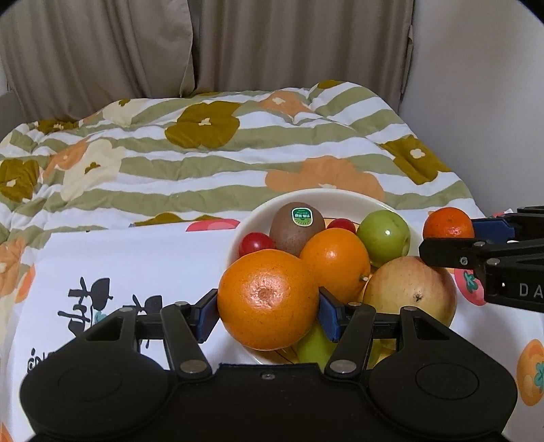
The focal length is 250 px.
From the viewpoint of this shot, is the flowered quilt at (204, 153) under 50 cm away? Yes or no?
no

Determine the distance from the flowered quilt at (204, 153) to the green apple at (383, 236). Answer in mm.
It's about 629 mm.

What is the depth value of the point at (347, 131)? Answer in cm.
That's 68.5 cm.

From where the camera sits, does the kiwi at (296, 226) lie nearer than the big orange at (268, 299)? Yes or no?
no

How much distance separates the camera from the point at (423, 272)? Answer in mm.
I'd estimate 140 mm.

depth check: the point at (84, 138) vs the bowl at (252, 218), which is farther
Probably the point at (84, 138).

